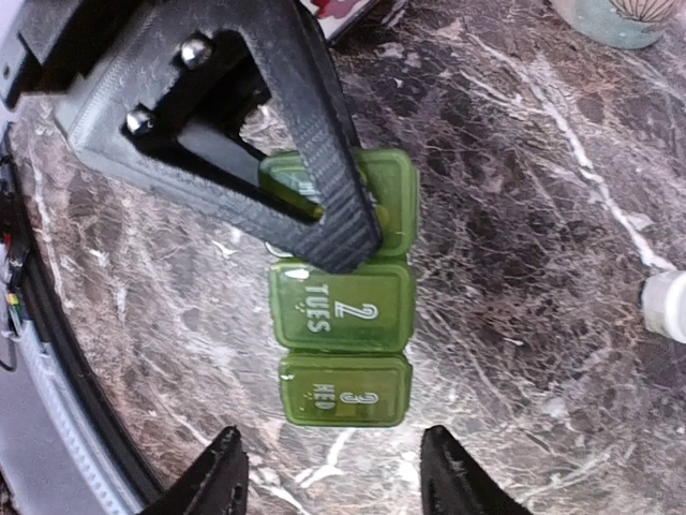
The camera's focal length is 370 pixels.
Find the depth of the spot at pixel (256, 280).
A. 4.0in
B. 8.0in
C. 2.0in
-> B. 8.0in
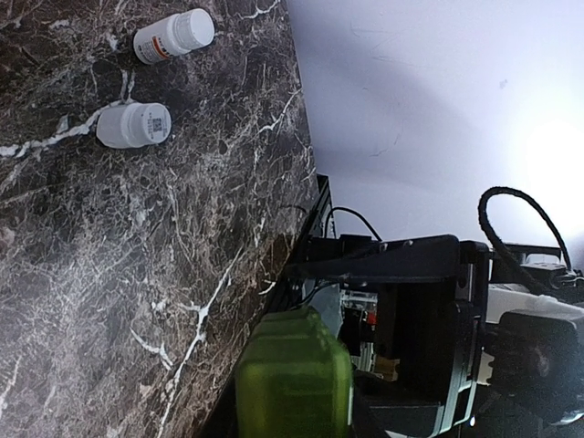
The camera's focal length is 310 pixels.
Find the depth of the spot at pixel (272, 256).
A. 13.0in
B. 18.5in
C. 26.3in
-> B. 18.5in
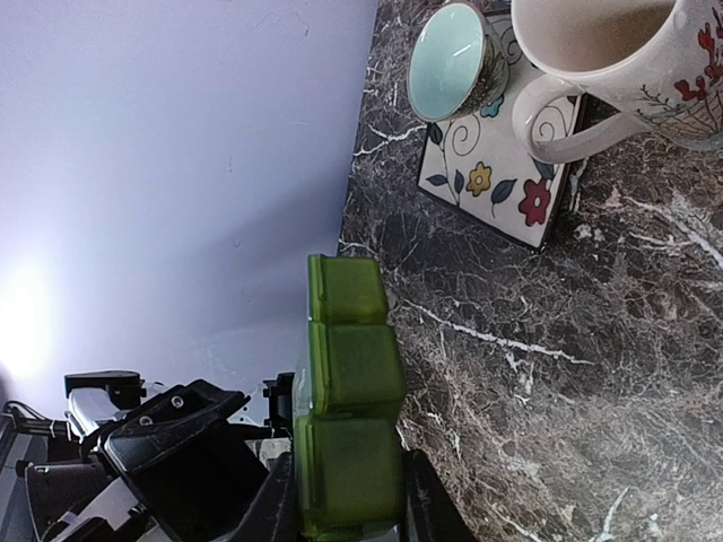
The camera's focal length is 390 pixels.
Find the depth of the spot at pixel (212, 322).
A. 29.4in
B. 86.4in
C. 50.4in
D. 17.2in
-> A. 29.4in
